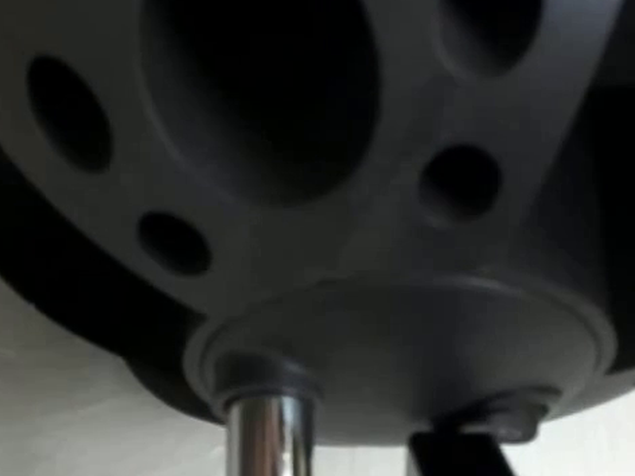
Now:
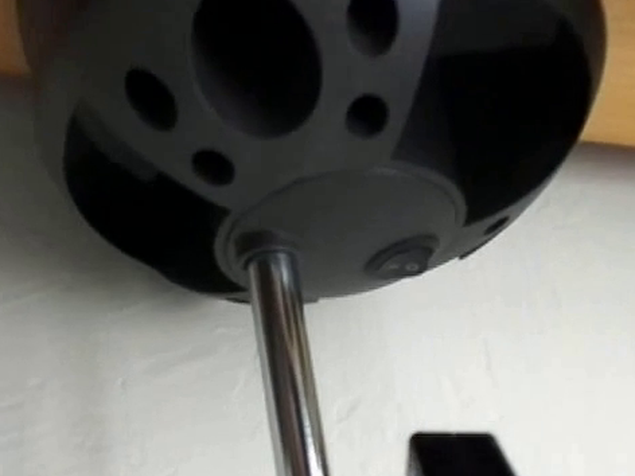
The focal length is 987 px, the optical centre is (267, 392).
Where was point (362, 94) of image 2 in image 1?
[454, 144]
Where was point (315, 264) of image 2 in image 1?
[346, 417]
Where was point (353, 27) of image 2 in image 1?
[449, 14]
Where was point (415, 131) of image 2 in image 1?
[545, 218]
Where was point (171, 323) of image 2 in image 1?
[149, 434]
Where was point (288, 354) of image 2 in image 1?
out of view
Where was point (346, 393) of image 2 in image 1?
out of view
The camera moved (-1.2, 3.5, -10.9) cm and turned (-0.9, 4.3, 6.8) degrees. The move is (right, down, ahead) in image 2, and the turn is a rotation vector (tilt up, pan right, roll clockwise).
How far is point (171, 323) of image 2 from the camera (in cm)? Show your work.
Same point in image 1: (149, 434)
Lens distortion: small
Without the rotation = (149, 434) rotated by (0.9, -4.3, -6.8) degrees = (78, 437)
Parallax in y = 437 − 323 = 114 px
Pixels from centre = 437 − 392 = 45 px
Depth = (focal length × move down − pixels from centre × move ahead) / parallax = (987 × 3.5 − 45 × (-10.9)) / 114 = (3454.5 − (-490.5)) / 114 = 3945 / 114 = 34.6 cm
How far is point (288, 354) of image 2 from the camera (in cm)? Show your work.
Same point in image 1: out of view, so can't triangulate
Depth ≈ 25.4 cm
